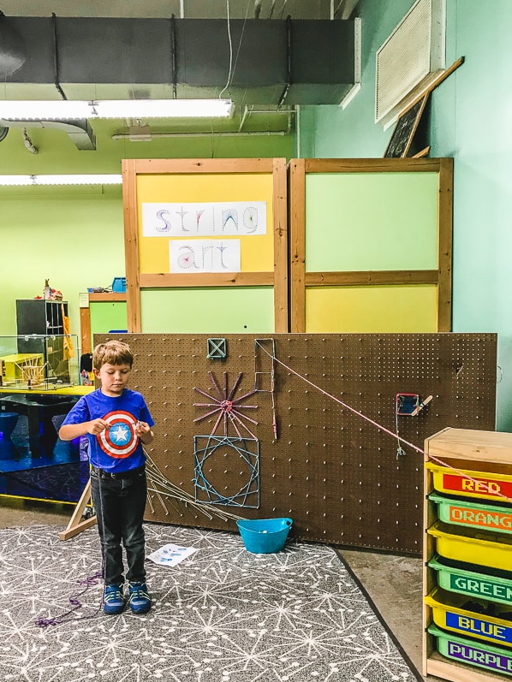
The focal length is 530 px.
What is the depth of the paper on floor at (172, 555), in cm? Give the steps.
Endpoints: (146, 558), (197, 549)
Real size ≈ 31.9 cm
Size in pixels = √((197 − 146)² + (558 − 549)²) = 52 px
Distance from the camera = focal length × real size ÷ size in pixels = 530 × 31.9 ÷ 52 = 325.1 cm
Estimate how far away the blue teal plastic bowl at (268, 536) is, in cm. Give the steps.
Endpoints: (236, 524), (292, 522)
Real size ≈ 34.4 cm
Size in pixels = √((292 − 236)² + (524 − 522)²) = 56 px
Distance from the camera = focal length × real size ÷ size in pixels = 530 × 34.4 ÷ 56 = 325.6 cm
